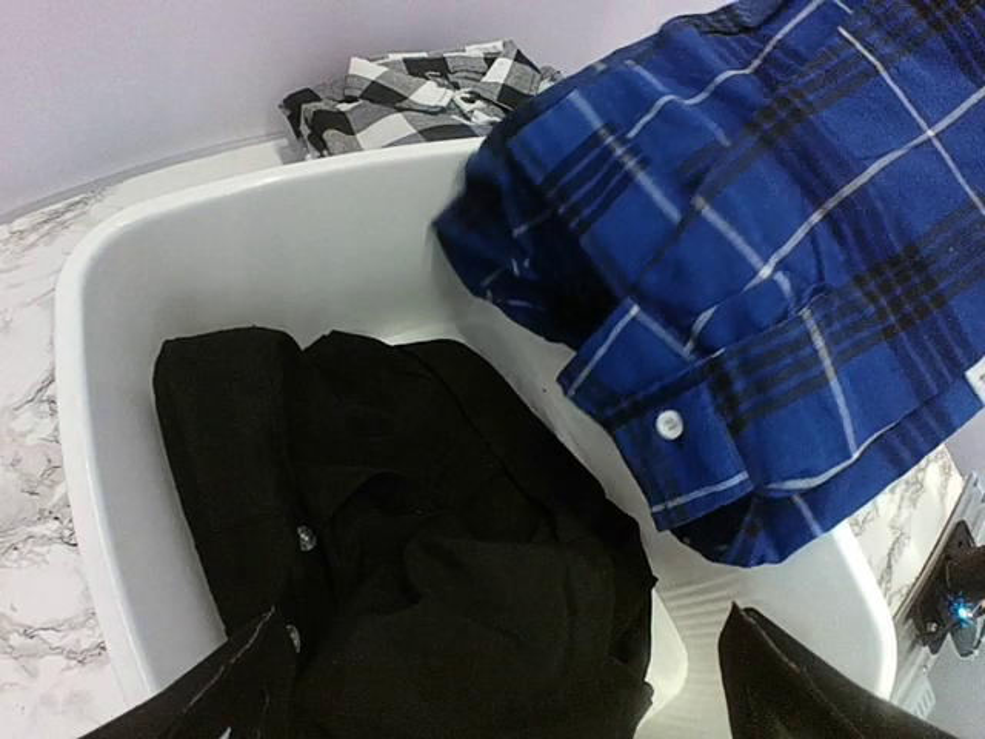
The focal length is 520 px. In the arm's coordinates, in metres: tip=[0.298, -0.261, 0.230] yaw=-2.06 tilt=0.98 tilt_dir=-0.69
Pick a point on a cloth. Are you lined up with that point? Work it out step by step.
Cloth: at (736, 211)
Spot straight below the gripper: (434, 648)
Gap right in the image ≈ 0.086 m
Gap up in the image ≈ 0.138 m
Image right, in the arm's axes = (cos(yaw), sin(yaw)) = (cos(-2.06), sin(-2.06)) = (-0.470, -0.883)
Image up, in the arm's axes = (-sin(yaw), cos(yaw)) = (0.883, -0.470)
Move = gap right · image right + gap up · image up = 0.086 · (-0.470, -0.883) + 0.138 · (0.883, -0.470) = (0.081, -0.141) m
Goal = tip + move = (0.298, -0.261) + (0.081, -0.141) = (0.379, -0.402) m
Length of the move = √(0.081² + (-0.141)²) = 0.163 m
Lined up (within 0.02 m)? 0.163 ≥ 0.02, so no
